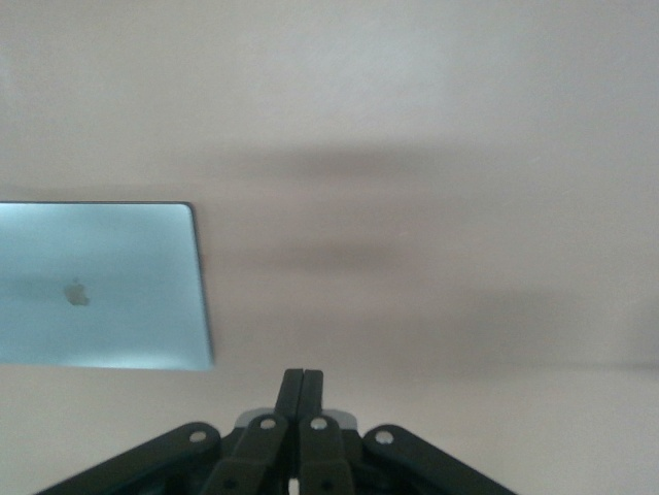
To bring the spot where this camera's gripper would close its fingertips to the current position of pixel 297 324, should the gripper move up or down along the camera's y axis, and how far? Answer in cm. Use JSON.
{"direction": "down", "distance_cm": 3.0}

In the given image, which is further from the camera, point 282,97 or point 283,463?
point 282,97

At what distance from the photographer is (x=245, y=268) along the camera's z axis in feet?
1.490

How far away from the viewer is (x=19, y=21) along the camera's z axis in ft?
1.250

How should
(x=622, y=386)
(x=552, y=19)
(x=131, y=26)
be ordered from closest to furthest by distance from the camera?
1. (x=552, y=19)
2. (x=131, y=26)
3. (x=622, y=386)

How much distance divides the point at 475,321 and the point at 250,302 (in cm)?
26.1

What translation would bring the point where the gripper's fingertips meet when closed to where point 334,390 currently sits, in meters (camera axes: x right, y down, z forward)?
(0.013, 0.119, 0.340)

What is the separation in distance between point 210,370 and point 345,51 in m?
0.402

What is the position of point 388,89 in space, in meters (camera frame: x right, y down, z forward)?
(0.054, -0.153, 0.380)

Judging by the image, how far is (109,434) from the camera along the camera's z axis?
555 mm

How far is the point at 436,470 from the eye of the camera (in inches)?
3.75

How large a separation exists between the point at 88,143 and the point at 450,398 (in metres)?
0.510

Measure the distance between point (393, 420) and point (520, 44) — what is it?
445 millimetres

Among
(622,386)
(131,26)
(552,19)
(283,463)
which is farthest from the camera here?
(622,386)

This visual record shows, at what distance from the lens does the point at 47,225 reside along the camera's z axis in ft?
1.456

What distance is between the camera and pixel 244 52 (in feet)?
1.237

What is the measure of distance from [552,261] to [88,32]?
525mm

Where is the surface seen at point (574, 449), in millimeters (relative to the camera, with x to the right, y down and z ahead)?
(314, 259, 511)

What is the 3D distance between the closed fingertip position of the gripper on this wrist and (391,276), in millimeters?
294

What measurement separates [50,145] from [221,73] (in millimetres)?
204

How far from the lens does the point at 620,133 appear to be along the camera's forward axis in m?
0.380

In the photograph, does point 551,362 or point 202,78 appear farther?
point 551,362

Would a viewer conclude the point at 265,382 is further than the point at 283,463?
Yes

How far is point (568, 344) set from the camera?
461 mm

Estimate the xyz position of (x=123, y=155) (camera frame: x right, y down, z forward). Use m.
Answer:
(-0.221, -0.099, 0.419)

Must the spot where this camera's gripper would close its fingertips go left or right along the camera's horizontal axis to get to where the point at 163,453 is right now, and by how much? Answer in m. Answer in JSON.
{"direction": "left", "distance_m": 0.032}

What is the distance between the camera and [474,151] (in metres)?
0.394
